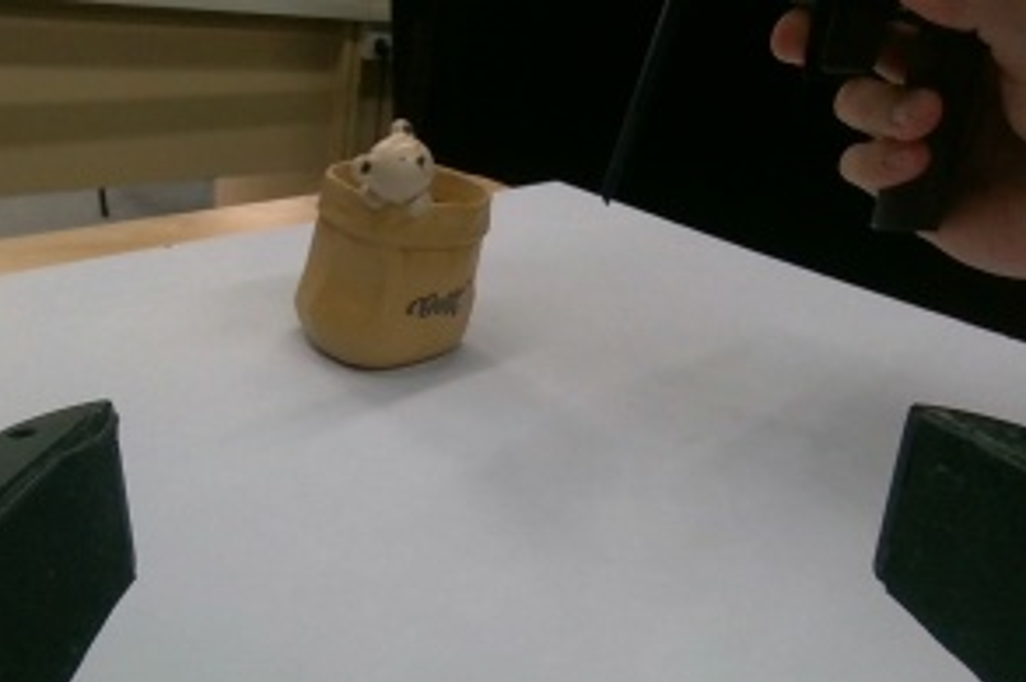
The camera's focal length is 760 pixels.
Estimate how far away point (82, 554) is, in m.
0.081
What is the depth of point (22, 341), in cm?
32.7
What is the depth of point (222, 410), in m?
0.304
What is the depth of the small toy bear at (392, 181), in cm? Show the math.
Physical span ≈ 3.1 cm
Opposite edges: (368, 203), (425, 151)
Span in the image = √((425 - 368)² + (203 - 151)²) = 77 px
Depth = focal length · physical span / span in the image = 760 · 3.1 / 77 = 30.6 cm
